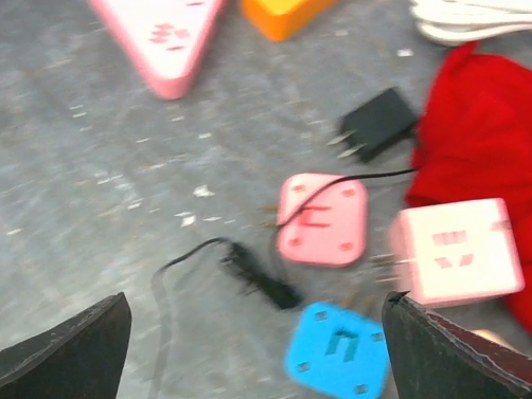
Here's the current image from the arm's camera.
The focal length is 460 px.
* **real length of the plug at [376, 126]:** 53 millimetres
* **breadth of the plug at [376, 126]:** 36 millimetres
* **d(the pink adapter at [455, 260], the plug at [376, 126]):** 117 millimetres
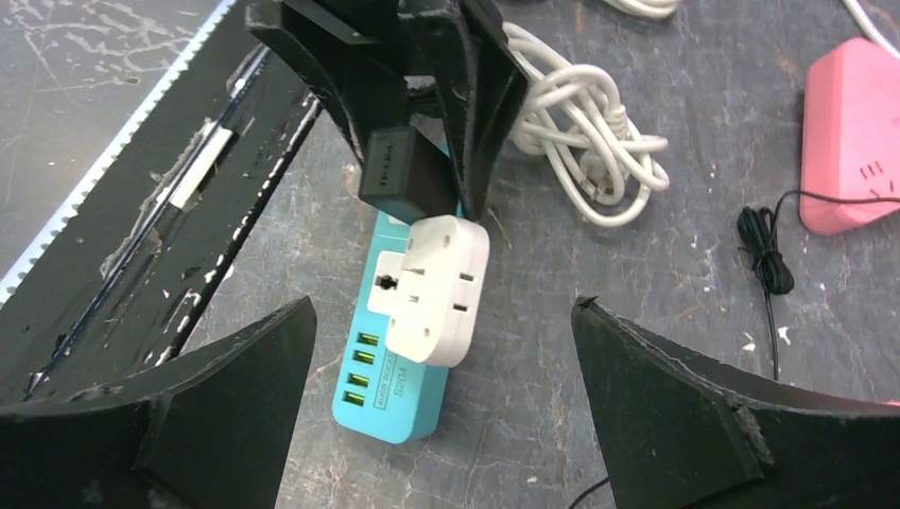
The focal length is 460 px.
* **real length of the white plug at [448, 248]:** 63 millimetres
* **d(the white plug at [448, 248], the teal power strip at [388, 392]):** 88 millimetres
